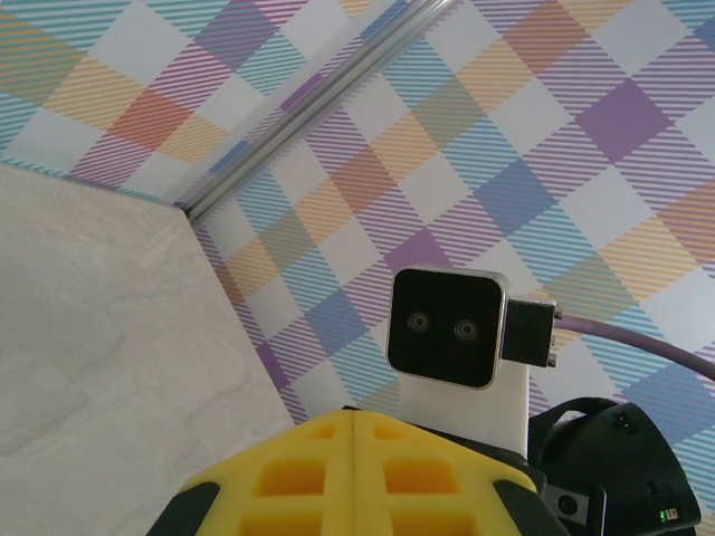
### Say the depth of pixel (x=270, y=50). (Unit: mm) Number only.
640

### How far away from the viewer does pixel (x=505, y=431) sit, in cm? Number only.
16.1

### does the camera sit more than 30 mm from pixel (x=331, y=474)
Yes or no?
yes

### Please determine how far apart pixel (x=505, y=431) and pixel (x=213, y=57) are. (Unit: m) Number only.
0.608

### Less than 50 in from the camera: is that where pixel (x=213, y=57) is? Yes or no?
yes

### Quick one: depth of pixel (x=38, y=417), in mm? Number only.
385

